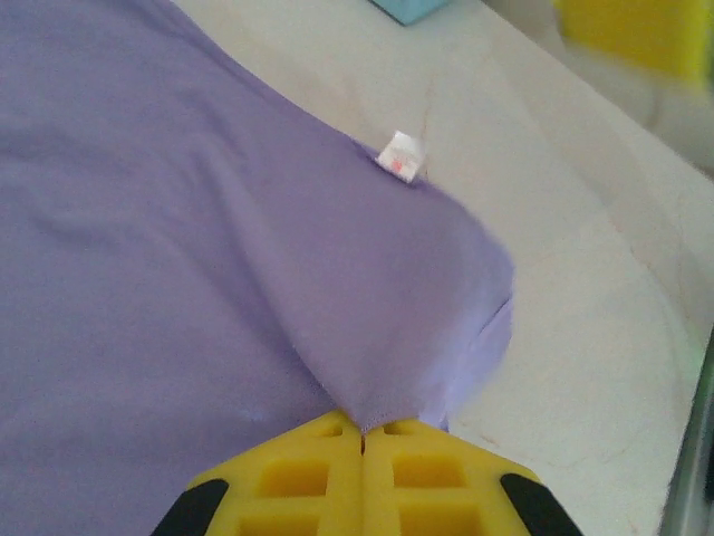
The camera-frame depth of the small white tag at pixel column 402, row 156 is 34.2 cm.
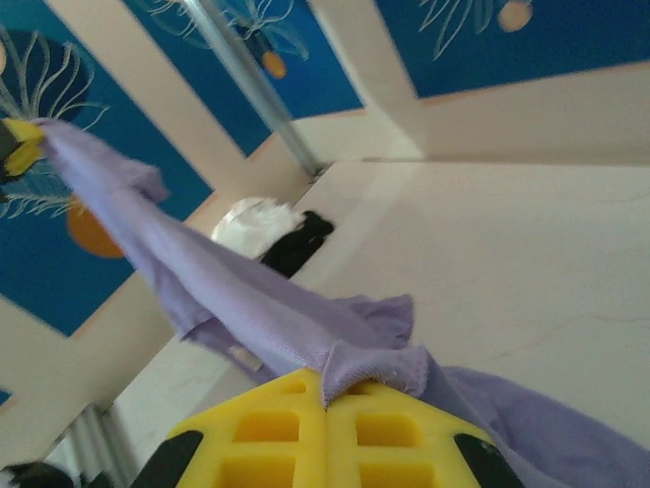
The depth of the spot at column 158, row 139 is 80.9 cm.
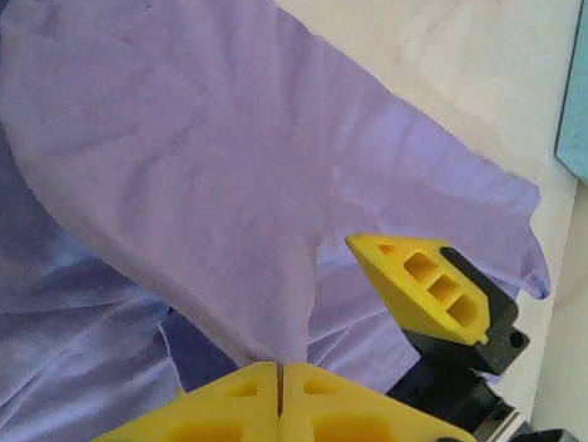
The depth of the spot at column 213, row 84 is 22.3 cm.
